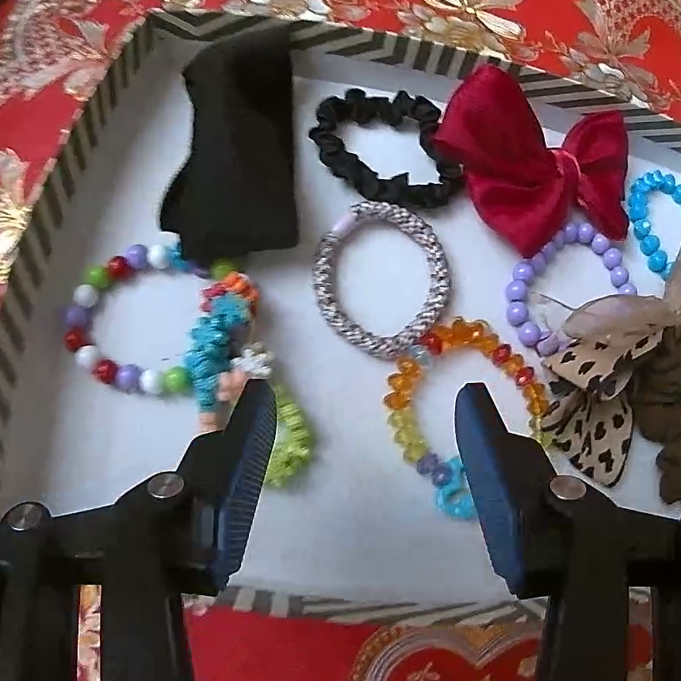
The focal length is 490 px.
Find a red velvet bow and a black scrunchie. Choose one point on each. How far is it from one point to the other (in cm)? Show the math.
Red velvet bow: pixel (526, 185), depth ≈ 20.0 cm
Black scrunchie: pixel (367, 110), depth ≈ 21.6 cm
Difference across the image ≈ 7.8 cm
Depth difference = 21.6 - 20.0 = 1.6 cm
Total distance = sqrt(difference across the image^2 + depth difference^2) = sqrt(7.8^2 + 1.6^2) = 8.0 cm
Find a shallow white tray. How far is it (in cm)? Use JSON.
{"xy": [353, 529], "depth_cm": 15.8}
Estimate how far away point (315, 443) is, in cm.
16.7
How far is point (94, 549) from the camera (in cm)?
6.5
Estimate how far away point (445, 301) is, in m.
0.193
